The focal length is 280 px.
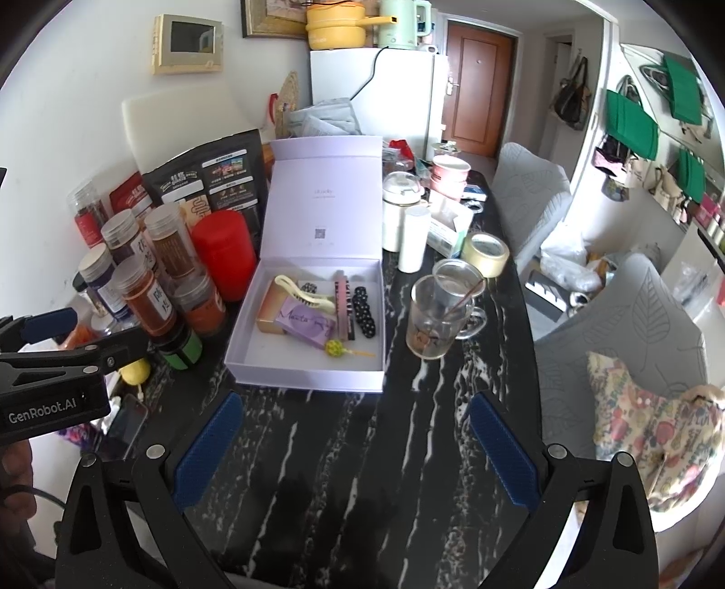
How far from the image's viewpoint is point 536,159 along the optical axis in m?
0.64

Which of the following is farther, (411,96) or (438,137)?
(438,137)

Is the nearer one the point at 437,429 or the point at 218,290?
the point at 437,429

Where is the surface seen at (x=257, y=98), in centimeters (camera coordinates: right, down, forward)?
(-31.6, -67.3, 65.9)

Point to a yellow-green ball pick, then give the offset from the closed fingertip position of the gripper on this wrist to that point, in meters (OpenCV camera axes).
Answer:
(334, 348), offset (-0.033, 0.020, 0.277)

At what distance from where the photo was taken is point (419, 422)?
1.177 feet

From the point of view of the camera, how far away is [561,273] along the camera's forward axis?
147.9 centimetres

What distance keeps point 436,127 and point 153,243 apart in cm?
102.6

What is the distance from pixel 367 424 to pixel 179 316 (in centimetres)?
32.8

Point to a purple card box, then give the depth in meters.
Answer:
(308,324), 0.424 meters

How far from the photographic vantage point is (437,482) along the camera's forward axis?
30.2cm

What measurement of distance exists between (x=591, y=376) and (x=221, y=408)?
521mm

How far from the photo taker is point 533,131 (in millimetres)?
2129

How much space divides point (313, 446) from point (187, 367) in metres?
0.25

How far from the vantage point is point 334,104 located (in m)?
0.54

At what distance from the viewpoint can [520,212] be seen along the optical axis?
651mm

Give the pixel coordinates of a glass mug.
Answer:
[435,324]

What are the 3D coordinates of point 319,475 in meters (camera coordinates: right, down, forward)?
(-0.048, 0.213, 0.312)

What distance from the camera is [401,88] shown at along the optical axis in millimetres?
777

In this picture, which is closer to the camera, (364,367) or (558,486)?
(558,486)

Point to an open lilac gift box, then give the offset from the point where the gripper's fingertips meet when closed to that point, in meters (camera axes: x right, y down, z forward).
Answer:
(254, 313), offset (-0.178, -0.030, 0.334)
